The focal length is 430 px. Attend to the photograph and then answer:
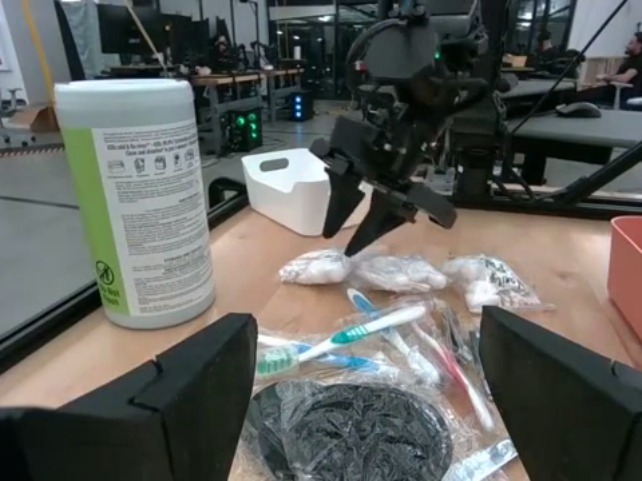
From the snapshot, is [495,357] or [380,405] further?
[380,405]

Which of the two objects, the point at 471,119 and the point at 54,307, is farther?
the point at 471,119

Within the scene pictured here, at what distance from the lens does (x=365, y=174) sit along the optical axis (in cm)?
44.4

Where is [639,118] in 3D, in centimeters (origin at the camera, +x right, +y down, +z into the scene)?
(88.2, -33.8, 117.8)

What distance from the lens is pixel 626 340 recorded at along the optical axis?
1.239ft

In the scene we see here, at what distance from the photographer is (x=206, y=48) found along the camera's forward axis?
448.9cm

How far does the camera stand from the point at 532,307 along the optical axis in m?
0.429

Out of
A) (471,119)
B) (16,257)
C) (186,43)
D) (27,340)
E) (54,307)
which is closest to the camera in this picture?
(27,340)

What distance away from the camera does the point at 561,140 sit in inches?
38.90

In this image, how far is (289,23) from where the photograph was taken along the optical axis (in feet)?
15.775

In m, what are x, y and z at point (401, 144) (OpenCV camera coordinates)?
(0.077, -0.091, 0.413)

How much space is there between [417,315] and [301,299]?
128 millimetres

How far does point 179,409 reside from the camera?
63 millimetres

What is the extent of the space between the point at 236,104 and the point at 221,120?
0.230 meters

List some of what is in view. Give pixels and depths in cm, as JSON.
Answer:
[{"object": "toothbrushes", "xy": [357, 332], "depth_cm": 36.1}]

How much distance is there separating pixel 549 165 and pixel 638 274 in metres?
0.794

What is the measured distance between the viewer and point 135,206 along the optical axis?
0.353 m
